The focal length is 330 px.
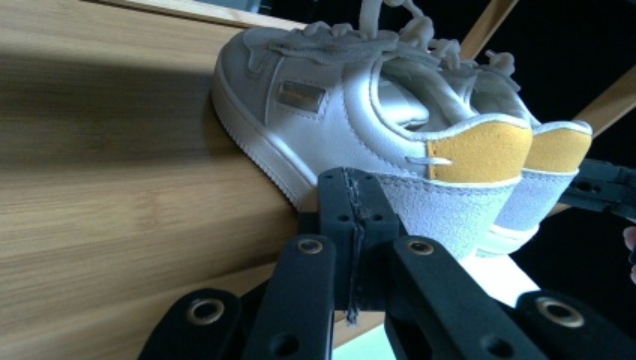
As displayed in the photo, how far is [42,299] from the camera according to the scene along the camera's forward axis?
0.09m

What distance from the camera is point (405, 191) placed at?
0.398 feet

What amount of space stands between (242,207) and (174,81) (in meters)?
0.09

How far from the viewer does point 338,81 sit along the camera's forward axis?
5.29 inches

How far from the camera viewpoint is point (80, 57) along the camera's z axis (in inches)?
6.08

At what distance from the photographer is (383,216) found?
82 mm

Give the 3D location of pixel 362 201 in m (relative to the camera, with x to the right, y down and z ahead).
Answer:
(0.012, 0.006, 0.090)

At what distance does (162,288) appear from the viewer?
0.326ft

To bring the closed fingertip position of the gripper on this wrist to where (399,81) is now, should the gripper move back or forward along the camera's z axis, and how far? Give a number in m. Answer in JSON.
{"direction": "forward", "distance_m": 0.038}

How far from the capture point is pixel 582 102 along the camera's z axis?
0.80m

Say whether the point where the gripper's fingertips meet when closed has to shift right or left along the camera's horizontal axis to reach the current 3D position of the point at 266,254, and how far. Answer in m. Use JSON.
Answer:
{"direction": "left", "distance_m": 0.029}

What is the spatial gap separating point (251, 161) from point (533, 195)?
139mm

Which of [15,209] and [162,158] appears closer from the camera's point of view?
[15,209]

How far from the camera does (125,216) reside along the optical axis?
110 millimetres

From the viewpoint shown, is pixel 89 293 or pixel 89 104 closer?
pixel 89 293

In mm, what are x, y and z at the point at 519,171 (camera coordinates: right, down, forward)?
(83, -4, 133)

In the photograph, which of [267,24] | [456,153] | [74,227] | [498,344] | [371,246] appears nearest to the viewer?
[498,344]

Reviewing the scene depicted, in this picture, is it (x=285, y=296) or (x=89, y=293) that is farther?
(x=89, y=293)

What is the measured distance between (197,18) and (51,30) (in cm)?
9.0

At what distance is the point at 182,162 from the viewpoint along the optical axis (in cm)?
13.7

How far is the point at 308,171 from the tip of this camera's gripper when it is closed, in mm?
23

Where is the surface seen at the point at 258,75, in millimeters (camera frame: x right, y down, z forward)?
(-26, -46, 142)

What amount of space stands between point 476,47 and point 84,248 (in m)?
0.36

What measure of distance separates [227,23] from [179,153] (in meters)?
0.14

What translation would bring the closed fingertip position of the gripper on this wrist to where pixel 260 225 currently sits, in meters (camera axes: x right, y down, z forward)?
(-0.033, 0.011, 0.017)

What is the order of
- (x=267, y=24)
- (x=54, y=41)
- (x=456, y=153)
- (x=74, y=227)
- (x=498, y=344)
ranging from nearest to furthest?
(x=498, y=344), (x=74, y=227), (x=456, y=153), (x=54, y=41), (x=267, y=24)
